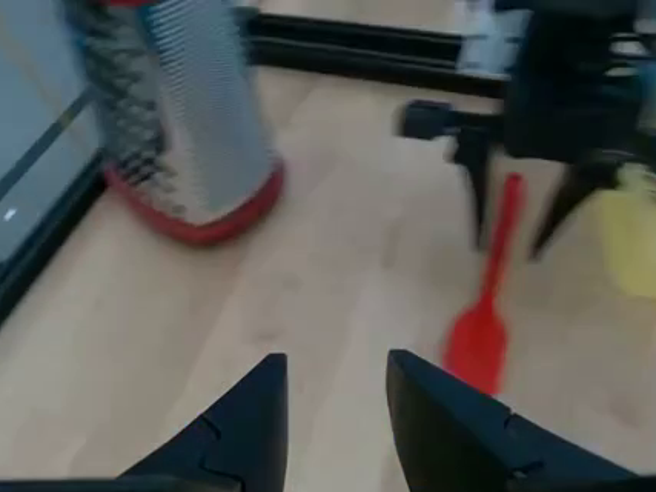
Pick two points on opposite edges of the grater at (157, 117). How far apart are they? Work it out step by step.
Real size: about 11.8 cm
Edge pixels: (102, 132), (255, 91)
Size in pixels = sqrt((255 - 102)^2 + (132 - 91)^2) = 158 px
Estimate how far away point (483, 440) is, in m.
0.066
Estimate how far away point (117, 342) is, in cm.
36.6
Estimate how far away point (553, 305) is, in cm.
35.3
